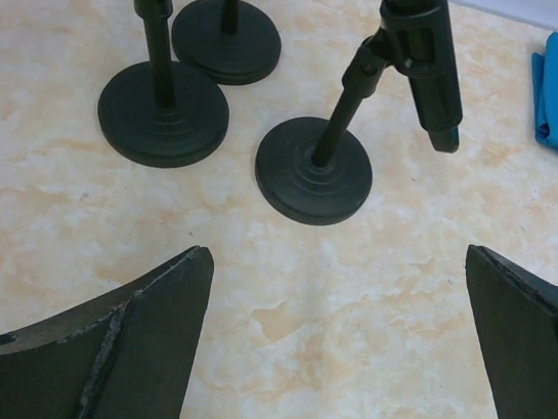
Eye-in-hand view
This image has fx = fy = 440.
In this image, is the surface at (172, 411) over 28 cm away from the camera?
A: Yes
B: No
B
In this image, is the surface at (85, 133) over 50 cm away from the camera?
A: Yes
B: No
B
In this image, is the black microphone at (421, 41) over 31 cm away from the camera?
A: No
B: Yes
A
